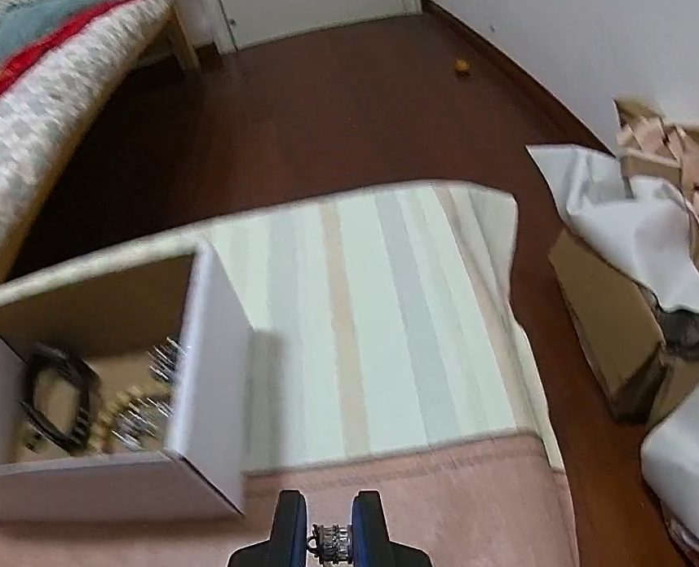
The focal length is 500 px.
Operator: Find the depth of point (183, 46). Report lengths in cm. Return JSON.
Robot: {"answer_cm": 197}
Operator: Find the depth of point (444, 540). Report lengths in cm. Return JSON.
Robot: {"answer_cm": 20}
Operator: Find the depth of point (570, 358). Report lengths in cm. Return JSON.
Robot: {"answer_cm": 76}
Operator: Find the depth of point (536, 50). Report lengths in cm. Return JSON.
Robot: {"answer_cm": 124}
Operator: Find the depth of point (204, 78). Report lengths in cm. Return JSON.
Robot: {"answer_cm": 194}
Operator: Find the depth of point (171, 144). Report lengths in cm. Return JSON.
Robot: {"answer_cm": 152}
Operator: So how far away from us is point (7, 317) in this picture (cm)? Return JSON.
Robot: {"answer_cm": 27}
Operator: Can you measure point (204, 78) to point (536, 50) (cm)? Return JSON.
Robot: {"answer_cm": 132}
